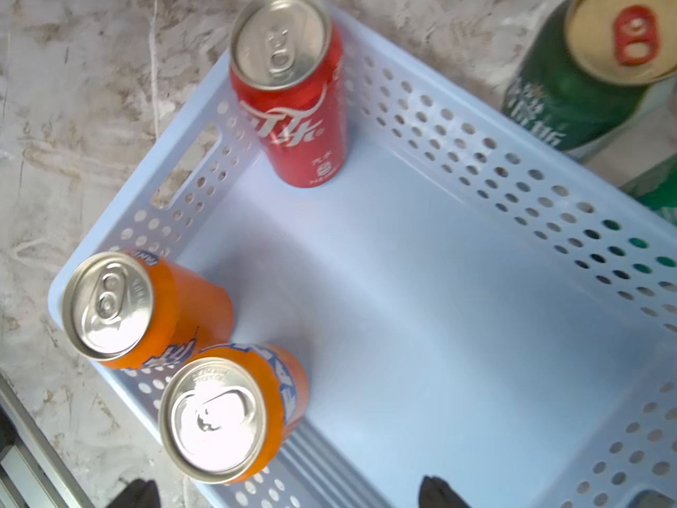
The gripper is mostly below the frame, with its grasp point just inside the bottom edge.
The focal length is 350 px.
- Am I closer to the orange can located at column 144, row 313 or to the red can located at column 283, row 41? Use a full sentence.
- Of the orange can located at column 144, row 313 and the red can located at column 283, row 41, the one with less distance to the fingertips is the orange can.
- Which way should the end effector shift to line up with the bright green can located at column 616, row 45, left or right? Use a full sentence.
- To line up with the bright green can located at column 616, row 45, the gripper must shift right.
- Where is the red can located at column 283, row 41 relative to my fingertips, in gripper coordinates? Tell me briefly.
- It's 5 mm left, 116 mm up and 157 mm forward.
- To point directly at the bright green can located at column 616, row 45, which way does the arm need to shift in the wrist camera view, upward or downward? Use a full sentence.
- In this camera frame, the fingers aim at the bright green can located at column 616, row 45 once they move up.
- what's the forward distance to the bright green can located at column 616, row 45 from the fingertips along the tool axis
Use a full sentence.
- The forward distance from the fingertips along the approach axis to the bright green can located at column 616, row 45 is 122 mm.
